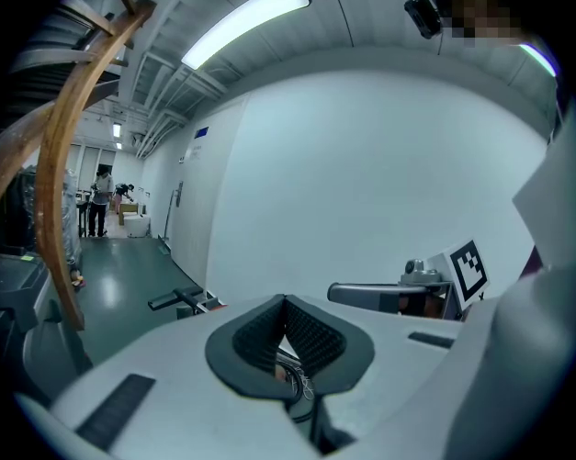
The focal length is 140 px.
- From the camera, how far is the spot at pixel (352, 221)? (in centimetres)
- From the viewpoint of this photo, the spot at pixel (352, 221) is 69.8 cm away.
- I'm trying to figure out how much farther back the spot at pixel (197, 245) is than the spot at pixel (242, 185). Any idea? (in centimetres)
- The spot at pixel (197, 245) is more remote from the camera than the spot at pixel (242, 185) by 29.8 cm.
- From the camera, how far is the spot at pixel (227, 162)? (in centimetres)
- In camera coordinates, the spot at pixel (227, 162) has a depth of 113.4 cm.
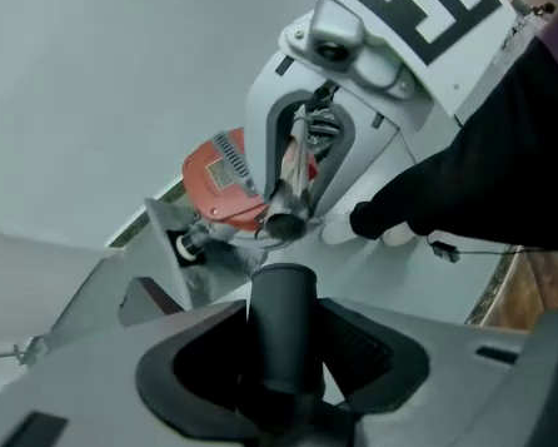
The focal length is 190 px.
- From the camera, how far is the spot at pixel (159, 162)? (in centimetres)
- From the viewpoint of this photo, the spot at pixel (159, 162) is 57.7 cm away.
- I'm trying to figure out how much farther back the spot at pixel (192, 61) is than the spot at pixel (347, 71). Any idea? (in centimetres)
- The spot at pixel (192, 61) is more remote from the camera than the spot at pixel (347, 71) by 28.4 cm.
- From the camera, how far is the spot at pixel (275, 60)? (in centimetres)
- In camera coordinates, the spot at pixel (275, 60) has a depth of 9.2 cm.
